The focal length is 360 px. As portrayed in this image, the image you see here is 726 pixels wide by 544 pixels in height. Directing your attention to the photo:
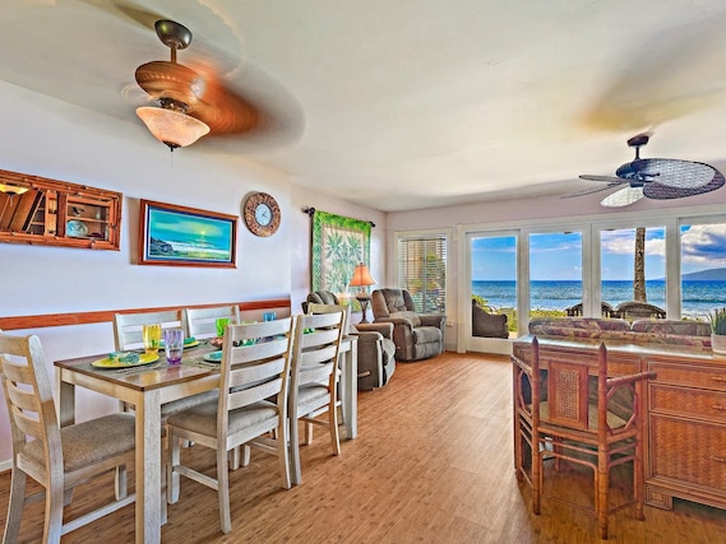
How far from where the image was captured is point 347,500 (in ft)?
6.53

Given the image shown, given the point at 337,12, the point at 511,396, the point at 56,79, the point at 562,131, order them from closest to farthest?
the point at 337,12 < the point at 56,79 < the point at 562,131 < the point at 511,396

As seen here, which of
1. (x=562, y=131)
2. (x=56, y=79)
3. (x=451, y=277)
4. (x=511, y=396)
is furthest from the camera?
(x=451, y=277)

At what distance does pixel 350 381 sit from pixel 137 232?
2.16 metres

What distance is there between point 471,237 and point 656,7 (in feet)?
15.0

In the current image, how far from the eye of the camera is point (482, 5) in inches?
64.1

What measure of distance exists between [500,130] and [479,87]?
794mm

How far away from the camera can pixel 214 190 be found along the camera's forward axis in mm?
3691

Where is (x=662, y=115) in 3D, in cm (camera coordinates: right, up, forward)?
(231, 121, 269)

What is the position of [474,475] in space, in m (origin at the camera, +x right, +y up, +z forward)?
(0.69, -1.26, 2.20)

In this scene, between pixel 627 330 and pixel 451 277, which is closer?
pixel 627 330

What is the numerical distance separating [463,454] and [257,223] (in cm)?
305

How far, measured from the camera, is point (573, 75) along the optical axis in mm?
2177

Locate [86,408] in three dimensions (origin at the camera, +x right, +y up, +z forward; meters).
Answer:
(-2.05, -1.01, 2.77)

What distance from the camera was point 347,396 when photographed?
2726 millimetres

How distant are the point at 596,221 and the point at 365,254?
353 cm

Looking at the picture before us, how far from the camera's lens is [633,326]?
268 centimetres

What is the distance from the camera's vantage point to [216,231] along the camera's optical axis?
367 centimetres

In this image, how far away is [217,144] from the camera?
3310 mm

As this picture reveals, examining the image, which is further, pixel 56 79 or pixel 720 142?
pixel 720 142

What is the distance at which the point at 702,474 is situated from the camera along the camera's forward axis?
1.73 m

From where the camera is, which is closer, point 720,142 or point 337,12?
point 337,12

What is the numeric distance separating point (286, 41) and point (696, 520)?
3.23 m
